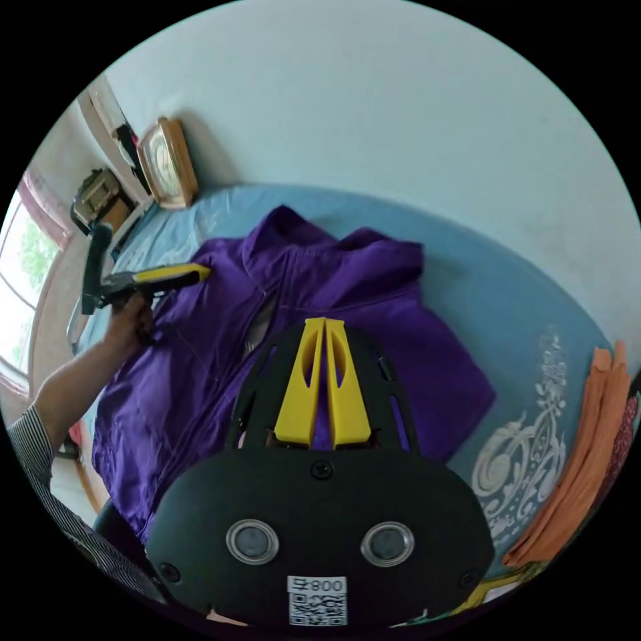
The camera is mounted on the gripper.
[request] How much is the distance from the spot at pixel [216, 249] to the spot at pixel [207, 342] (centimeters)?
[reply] 18.0
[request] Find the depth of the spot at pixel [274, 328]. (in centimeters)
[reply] 24.0
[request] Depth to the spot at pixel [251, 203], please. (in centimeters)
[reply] 40.1
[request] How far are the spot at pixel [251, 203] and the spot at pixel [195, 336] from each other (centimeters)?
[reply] 35.6
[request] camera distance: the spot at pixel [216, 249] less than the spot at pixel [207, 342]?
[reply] no
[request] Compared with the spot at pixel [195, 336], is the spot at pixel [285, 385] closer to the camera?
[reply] yes
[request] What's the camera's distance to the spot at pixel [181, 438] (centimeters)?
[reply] 20.7
